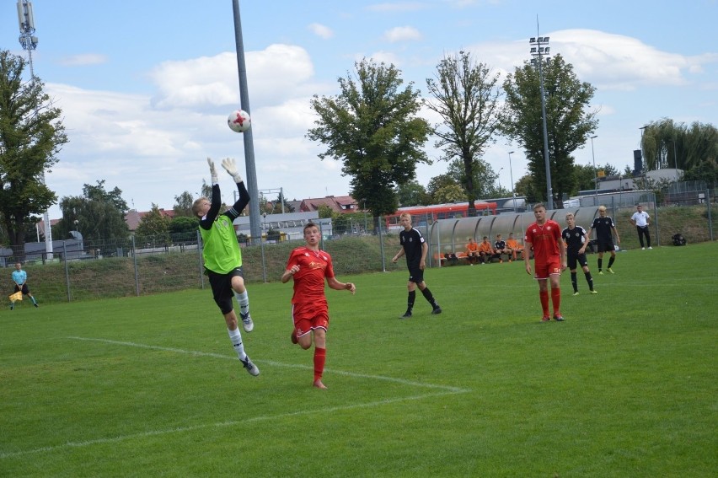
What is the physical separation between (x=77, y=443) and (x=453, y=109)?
49802mm

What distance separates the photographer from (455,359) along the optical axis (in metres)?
11.2

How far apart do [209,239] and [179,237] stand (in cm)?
3003

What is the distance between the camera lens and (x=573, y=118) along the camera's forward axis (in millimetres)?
55906

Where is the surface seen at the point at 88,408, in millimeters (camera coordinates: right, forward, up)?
(-3220, 9539, -2013)

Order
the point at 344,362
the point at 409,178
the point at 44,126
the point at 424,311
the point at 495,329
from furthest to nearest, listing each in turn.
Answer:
the point at 409,178, the point at 44,126, the point at 424,311, the point at 495,329, the point at 344,362

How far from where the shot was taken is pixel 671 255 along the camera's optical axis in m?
32.1

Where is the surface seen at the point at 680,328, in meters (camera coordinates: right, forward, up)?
(4.97, 12.40, -1.38)

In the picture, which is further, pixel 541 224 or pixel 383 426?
pixel 541 224

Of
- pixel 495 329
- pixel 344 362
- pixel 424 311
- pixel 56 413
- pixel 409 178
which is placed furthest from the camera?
pixel 409 178

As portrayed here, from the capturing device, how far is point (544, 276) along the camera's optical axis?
48.9ft

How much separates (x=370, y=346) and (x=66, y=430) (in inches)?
229

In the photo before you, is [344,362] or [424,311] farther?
[424,311]

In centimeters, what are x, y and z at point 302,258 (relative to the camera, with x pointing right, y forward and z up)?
(-72, 1013, -24)

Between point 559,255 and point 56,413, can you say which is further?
point 559,255

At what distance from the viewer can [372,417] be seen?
312 inches

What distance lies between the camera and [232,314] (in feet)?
35.5

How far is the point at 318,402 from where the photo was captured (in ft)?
29.2

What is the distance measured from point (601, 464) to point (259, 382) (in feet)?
18.3

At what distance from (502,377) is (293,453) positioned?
3.62m

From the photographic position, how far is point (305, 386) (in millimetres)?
9992

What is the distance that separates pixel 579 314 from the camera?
15352mm

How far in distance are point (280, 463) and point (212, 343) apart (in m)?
9.11
